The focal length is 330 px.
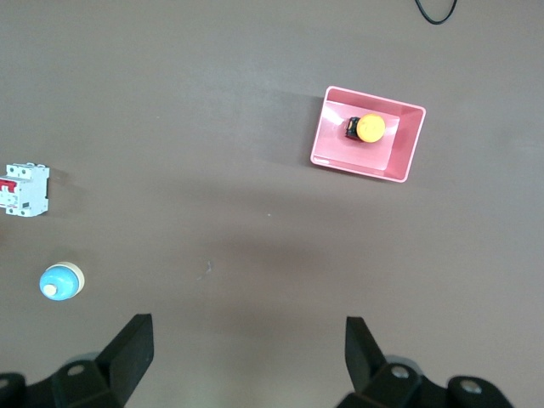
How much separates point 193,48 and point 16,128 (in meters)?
0.312

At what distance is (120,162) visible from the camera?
0.535 meters

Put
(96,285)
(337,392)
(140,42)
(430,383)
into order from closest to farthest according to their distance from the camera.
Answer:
(430,383) → (140,42) → (96,285) → (337,392)

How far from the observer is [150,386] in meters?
0.620

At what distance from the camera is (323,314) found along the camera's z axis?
23.40 inches

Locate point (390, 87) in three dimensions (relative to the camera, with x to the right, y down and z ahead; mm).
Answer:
(184, -186, 518)

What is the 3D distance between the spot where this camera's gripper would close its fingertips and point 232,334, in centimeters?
47.5

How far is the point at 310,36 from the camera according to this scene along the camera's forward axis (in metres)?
0.501

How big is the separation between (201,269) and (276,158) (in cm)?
23.3

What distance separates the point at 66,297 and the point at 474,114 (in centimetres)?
73.8

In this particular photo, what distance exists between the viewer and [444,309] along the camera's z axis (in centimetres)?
59.6

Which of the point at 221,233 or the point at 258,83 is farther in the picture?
the point at 221,233

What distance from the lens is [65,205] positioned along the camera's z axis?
0.548 meters

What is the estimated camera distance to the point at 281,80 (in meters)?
0.514

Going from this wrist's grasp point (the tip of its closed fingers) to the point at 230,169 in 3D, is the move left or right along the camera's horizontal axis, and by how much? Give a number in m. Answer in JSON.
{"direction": "left", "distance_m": 0.060}

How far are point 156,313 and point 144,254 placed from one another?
0.367 ft

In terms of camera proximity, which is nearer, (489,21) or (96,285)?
(489,21)

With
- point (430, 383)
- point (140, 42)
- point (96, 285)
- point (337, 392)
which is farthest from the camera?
point (337, 392)

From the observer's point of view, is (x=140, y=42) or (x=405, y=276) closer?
(x=140, y=42)

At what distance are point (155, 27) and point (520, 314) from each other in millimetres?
797

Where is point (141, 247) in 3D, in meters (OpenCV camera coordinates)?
(-0.229, 0.073, 0.565)

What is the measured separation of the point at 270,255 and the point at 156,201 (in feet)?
0.698

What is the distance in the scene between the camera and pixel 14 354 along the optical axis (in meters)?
0.602

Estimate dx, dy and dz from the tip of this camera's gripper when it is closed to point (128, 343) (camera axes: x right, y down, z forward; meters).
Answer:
(-0.044, -0.008, -0.041)

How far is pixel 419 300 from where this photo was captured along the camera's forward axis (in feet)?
1.941

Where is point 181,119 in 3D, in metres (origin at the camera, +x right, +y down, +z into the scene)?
(-0.148, -0.137, 0.523)

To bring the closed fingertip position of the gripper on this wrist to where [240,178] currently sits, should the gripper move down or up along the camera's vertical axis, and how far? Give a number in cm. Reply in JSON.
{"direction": "up", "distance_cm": 10.3}
